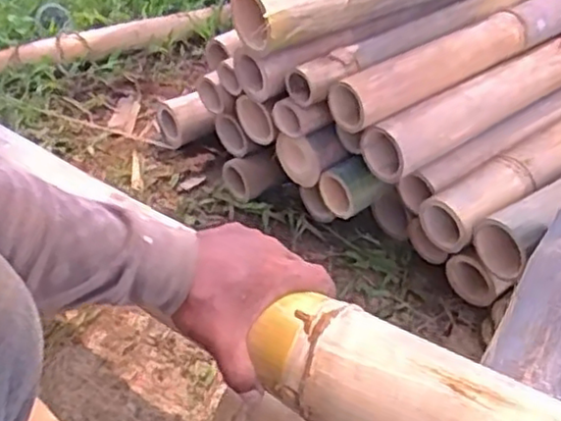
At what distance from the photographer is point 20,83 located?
120.5cm

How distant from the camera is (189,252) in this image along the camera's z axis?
0.505 metres

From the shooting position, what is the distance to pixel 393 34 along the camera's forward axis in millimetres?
796

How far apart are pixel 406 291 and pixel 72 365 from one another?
393 mm

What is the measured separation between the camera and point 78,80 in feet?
4.091

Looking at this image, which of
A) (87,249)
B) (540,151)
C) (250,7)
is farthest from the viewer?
(540,151)

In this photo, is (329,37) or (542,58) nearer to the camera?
(329,37)

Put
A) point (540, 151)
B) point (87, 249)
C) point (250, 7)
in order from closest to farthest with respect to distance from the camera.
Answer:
1. point (87, 249)
2. point (250, 7)
3. point (540, 151)

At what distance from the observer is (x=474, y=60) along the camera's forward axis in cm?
78.8

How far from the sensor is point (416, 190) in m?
0.791

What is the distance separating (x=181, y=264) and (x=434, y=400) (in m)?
0.200

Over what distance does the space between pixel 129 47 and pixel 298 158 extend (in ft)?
2.155

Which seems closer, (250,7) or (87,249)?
(87,249)

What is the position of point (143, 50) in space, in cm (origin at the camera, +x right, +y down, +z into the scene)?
(-26.8, -31.8, 132.9)

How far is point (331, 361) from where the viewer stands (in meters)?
0.464

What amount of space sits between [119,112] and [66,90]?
117 millimetres

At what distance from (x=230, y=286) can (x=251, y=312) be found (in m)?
0.025

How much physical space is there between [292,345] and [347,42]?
42.8 centimetres

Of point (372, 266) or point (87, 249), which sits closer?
point (87, 249)

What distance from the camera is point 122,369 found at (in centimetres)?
75.6

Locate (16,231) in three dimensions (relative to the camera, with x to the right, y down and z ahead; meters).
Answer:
(-0.160, 0.012, 0.424)

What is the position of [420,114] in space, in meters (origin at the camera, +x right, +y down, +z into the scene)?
(0.155, -0.107, 0.723)

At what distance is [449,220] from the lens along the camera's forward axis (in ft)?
2.365
